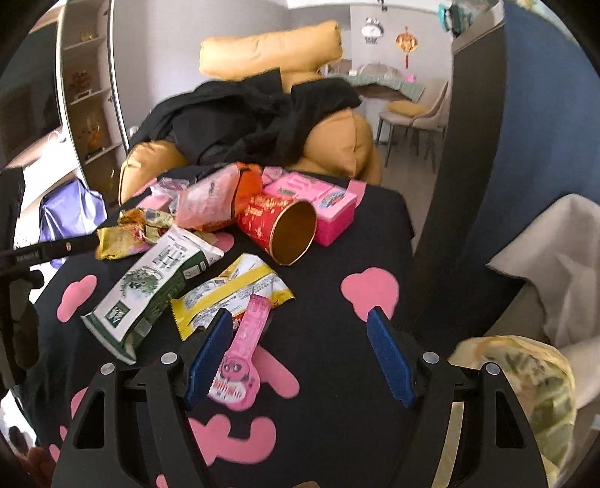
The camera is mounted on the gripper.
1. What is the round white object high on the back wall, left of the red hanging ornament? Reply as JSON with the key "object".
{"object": "wall clock"}
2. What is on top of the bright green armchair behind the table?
The armchair is tan-yellow, not green; black fabric is draped on it.
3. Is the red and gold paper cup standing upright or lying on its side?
The red and gold cup is lying on its side with its open end facing the camera.
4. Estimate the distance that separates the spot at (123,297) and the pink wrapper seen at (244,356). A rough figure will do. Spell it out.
Fourteen centimetres.
